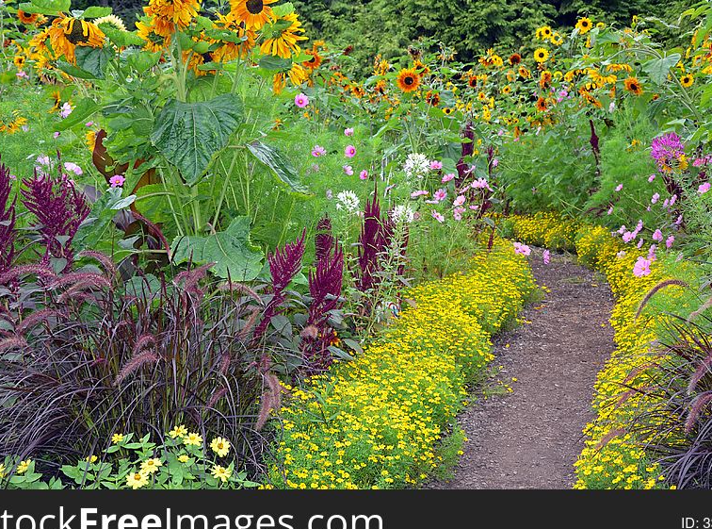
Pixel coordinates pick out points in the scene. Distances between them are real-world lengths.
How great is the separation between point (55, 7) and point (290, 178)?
1.20m

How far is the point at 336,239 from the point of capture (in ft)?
13.8

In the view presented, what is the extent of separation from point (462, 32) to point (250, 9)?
11.3 m

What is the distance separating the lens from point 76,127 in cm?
423

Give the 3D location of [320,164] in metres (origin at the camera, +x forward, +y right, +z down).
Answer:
(4.62, -0.20, -0.57)

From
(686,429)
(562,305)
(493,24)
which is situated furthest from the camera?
(493,24)

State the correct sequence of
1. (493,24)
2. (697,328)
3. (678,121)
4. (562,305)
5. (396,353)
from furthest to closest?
(493,24), (562,305), (678,121), (396,353), (697,328)

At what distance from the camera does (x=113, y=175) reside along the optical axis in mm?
4009

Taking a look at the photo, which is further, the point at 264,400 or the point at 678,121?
the point at 678,121

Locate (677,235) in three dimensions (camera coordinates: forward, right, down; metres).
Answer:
(5.09, 2.03, -0.18)

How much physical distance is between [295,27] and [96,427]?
1.96m

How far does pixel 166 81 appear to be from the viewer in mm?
3779

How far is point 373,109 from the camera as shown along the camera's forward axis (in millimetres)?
7824

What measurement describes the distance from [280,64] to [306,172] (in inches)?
35.1

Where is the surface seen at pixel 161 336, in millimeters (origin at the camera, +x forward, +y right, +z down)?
(2897, -686, 252)

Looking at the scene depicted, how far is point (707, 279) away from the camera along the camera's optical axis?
11.9ft

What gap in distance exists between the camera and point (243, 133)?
3.81 m

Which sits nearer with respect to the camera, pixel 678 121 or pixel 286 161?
pixel 286 161

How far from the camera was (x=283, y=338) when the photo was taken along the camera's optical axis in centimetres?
345

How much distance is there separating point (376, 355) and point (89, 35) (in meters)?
1.89

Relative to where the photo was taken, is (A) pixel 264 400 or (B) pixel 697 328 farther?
(B) pixel 697 328

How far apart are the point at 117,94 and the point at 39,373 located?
1.71 m

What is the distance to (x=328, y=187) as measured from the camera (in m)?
4.61
